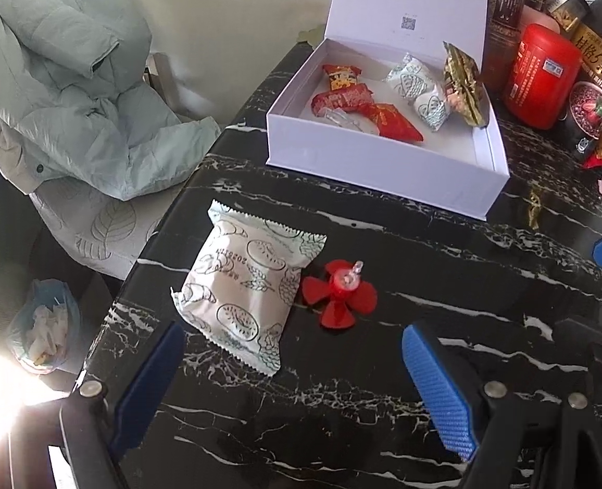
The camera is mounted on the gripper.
Q1. The open white box at pixel (383, 160) — depth (millimetres)?
A1. About 264 mm

Q2. Please verify whether the lens is less than 80 mm from the white snack packet at pixel (248, 285).
A2. No

Q3. So how much further back is the small red fan toy at pixel (340, 293) than the point at (438, 414), then (millimetres)?
A3. About 131 mm

Q4. Which is the more faraway one, the point at (45, 102) or the point at (271, 243)?
A4. The point at (45, 102)

Q5. Estimate how far from the lens the point at (399, 198) is. [millimetres]
A5. About 290 mm

Q6. Give me the range from the camera to the point at (326, 263). [millimetres]
A6. About 250 mm

Q7. Checking: how far is the point at (177, 425) from my camera right now (millimetres)?
A7. About 179 mm

